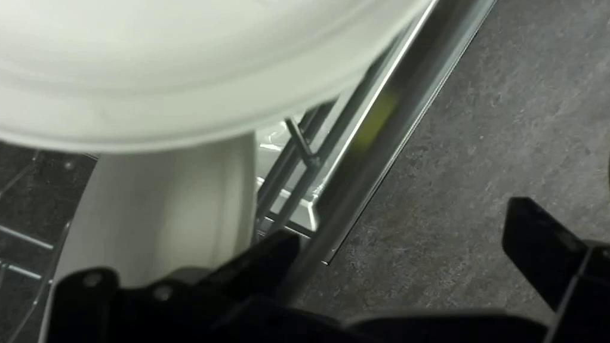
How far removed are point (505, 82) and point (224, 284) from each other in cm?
91.1

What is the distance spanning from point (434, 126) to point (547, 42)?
0.270m

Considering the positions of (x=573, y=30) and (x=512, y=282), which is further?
(x=512, y=282)

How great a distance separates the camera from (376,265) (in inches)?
38.72

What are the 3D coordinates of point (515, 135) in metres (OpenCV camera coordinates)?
(0.442, -0.077, 0.926)

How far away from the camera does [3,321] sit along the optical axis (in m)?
0.881

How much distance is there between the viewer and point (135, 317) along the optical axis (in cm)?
9.3

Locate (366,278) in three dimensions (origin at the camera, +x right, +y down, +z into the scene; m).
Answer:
(0.138, 0.239, 0.991)

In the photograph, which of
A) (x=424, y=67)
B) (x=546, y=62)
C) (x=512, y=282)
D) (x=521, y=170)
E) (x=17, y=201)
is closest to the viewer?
(x=424, y=67)

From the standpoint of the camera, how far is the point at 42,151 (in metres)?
0.786

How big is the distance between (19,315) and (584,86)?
123.7cm

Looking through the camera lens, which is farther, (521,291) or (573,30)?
(521,291)

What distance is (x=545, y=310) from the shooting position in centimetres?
109.5

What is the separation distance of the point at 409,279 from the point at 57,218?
745 millimetres

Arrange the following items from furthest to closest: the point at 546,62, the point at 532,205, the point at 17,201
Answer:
the point at 546,62 → the point at 17,201 → the point at 532,205

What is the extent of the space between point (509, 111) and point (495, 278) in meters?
0.396

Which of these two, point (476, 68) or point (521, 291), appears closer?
point (476, 68)

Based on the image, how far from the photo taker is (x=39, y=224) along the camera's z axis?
828mm

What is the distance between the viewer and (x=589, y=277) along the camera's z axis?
10.5 cm

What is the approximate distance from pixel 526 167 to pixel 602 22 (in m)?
0.317

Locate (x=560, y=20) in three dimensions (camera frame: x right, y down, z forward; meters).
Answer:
(0.498, -0.296, 0.855)

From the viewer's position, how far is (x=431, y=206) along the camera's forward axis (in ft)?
3.136

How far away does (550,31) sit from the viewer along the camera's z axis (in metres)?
0.861
